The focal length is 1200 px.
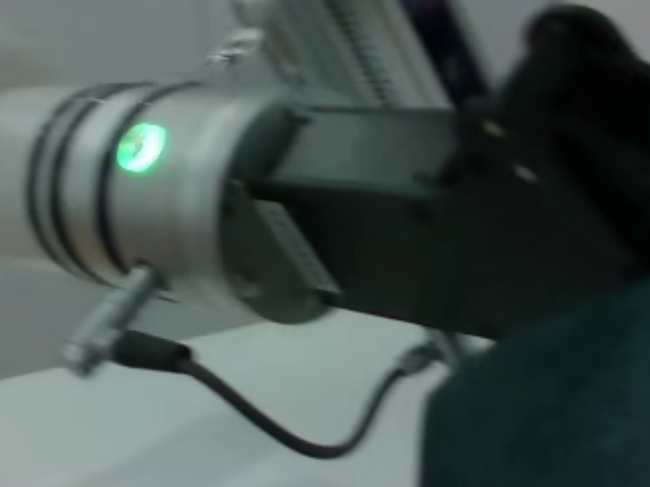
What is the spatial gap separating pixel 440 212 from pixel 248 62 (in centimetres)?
11.4

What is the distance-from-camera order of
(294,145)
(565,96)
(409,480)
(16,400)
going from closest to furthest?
(565,96)
(294,145)
(409,480)
(16,400)

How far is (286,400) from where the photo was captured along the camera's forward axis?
560 mm

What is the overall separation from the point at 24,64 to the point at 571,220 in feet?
0.817

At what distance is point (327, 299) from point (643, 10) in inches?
31.65

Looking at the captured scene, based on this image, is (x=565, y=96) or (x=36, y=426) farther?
(x=36, y=426)

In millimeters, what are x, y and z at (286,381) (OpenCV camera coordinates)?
(-19, 67, 581)

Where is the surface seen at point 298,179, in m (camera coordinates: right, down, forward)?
(-0.006, -0.015, 0.278)

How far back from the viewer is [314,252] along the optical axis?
11.37 inches

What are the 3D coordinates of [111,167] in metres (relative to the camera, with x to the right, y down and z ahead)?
(-0.057, -0.021, 0.319)

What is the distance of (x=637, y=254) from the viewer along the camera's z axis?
22.3 centimetres

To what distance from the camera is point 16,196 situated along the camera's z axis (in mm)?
351

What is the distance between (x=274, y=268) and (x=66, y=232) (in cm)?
7.3

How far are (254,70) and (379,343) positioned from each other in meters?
0.280

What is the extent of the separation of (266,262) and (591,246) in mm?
94

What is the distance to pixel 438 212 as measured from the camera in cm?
25.0

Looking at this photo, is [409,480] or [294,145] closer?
[294,145]

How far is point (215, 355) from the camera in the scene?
62.4 centimetres

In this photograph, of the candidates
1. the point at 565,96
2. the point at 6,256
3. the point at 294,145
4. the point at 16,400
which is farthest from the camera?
the point at 16,400

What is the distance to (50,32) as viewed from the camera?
3.887 feet

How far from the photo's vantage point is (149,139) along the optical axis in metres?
0.313

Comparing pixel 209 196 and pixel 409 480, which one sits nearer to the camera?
pixel 209 196

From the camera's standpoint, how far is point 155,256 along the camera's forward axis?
1.018 feet
